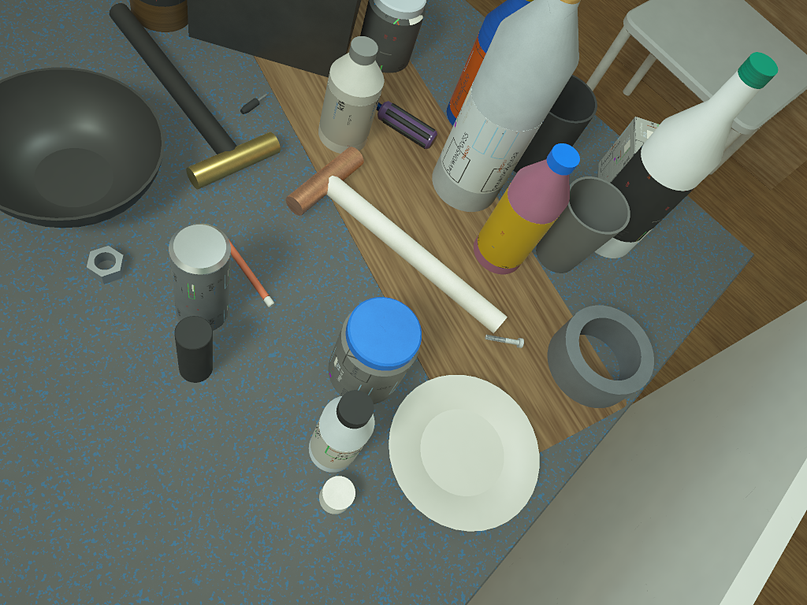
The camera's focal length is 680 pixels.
Estimate the distance that separates the screwdriver at <407, 124> and the bottle at <682, 154>. Use cm. -> About 33.4 cm.
the depth at the spot at <236, 528>, in cm? -> Roughly 63.3 cm from the viewpoint.
What distance is the bowl at <74, 146> from the camera at, in cm? -> It's about 76.6 cm away.
Roughly how far is the spot at <338, 70> from the spot at <39, 78> in the actual scene, in cm? -> They're about 31.9 cm apart.
Quick one: depth of the screwdriver at <407, 124>, in cm? -> 87.0 cm from the camera.
Find which of the spot at <203, 569> and the bottle at <682, 154> lies farther from the camera. -> The bottle at <682, 154>.
How far does the bowl at <74, 146> sit from the spot at <236, 528>, in cm? -> That's roughly 46.0 cm.
